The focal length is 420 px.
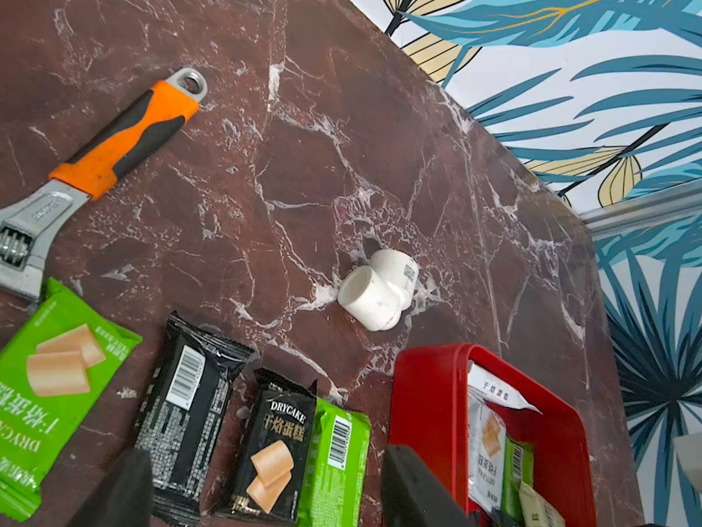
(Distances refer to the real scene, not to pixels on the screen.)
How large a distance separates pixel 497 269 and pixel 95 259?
436 millimetres

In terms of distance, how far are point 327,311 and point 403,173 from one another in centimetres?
17.7

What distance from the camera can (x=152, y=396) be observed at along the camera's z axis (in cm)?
20.2

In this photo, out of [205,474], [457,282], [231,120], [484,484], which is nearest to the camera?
[205,474]

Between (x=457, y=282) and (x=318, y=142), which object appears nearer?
(x=318, y=142)

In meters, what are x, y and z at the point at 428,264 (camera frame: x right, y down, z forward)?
(0.069, -0.001, 0.428)

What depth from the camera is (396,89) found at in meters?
0.460

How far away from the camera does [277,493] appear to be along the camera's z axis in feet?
0.786

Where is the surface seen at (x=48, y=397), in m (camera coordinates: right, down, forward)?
(-0.130, 0.055, 0.165)

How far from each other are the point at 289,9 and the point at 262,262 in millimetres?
227

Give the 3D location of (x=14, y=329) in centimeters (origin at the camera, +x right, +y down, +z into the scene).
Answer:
(-15.3, 2.9, 17.0)

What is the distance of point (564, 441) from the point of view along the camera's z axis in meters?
0.436

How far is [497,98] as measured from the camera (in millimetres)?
601

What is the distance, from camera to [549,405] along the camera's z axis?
421mm

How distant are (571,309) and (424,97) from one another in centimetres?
34.6

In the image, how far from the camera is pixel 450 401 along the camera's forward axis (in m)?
0.314

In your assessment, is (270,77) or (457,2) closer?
(270,77)

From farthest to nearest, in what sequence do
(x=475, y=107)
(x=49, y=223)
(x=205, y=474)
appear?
(x=475, y=107) > (x=205, y=474) > (x=49, y=223)

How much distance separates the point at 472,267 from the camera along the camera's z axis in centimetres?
48.9

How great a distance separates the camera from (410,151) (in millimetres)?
452

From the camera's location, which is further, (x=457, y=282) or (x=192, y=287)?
(x=457, y=282)

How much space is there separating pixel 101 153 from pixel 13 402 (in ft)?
0.384

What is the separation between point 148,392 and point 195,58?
20.9 cm
